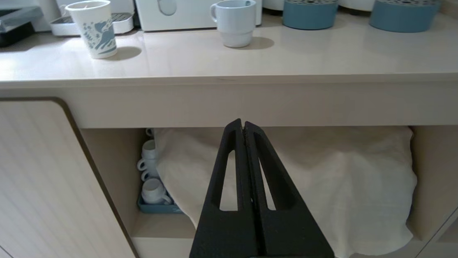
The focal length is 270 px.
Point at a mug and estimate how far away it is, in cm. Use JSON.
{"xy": [235, 22], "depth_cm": 49.9}
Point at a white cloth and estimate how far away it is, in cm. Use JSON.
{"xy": [327, 179], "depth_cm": 70.5}
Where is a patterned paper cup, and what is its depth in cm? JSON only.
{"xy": [94, 27], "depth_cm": 47.9}
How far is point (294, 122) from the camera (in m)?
0.497
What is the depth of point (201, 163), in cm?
75.2
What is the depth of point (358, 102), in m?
0.463
